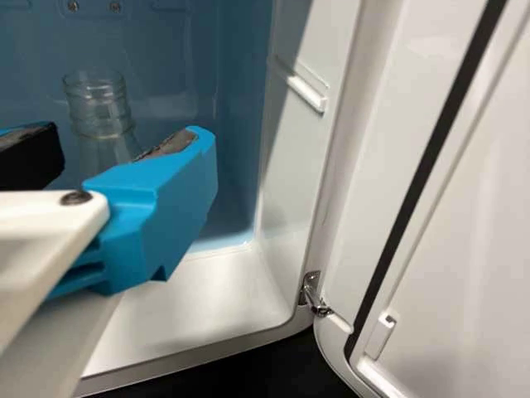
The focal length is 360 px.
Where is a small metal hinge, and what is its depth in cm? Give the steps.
Pixel: (310, 298)
Edge pixels: (305, 275), (319, 317)
Size in the image = √((319 - 305)² + (317 - 275)²) = 44 px
Real size ≈ 2.7 cm
Distance from the camera = focal length × real size / size in the image = 360 × 2.7 / 44 = 22.1 cm
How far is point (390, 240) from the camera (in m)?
0.172
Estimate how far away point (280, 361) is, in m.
0.255
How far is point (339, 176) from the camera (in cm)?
18.3
